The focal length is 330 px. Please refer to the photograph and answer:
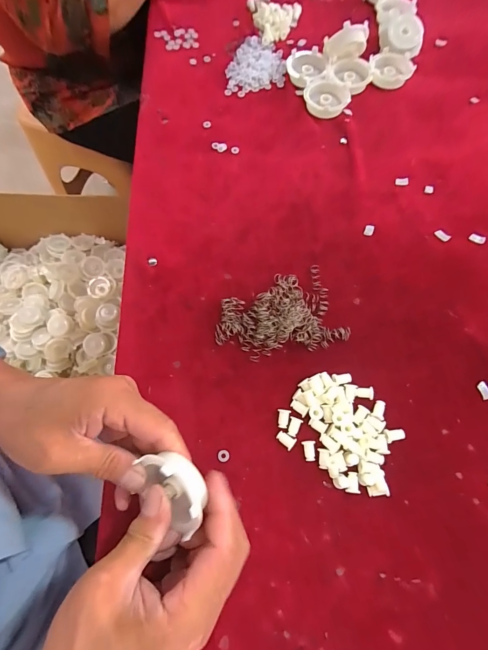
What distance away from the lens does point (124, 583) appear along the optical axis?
19.1cm

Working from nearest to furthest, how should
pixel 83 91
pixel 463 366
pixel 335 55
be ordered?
1. pixel 463 366
2. pixel 335 55
3. pixel 83 91

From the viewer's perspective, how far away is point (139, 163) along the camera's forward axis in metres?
0.400

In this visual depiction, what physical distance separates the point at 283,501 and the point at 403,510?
0.097 m

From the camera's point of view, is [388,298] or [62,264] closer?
[388,298]

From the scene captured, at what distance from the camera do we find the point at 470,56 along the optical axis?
47.8 centimetres

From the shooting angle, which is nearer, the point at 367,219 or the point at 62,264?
the point at 367,219

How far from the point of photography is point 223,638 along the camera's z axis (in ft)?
0.779

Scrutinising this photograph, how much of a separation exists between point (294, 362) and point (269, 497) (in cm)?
11.6

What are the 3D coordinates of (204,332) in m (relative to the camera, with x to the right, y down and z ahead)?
(-0.038, 0.007, 0.325)

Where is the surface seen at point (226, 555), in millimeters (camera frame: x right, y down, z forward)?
(-10, 137, 196)

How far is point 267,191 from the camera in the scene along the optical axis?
0.391 meters

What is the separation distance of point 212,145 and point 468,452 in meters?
0.422

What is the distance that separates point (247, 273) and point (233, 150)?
171 mm

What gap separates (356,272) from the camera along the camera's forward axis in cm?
34.6

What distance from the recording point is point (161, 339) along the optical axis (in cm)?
32.9

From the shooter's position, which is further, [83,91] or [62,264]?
[62,264]

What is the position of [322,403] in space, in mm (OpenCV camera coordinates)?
(69, 69, 289)

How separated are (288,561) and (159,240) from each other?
321mm

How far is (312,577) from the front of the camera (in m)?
0.250

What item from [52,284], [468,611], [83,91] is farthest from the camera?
[52,284]

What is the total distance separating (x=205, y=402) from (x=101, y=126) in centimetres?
63.9

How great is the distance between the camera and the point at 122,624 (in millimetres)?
179
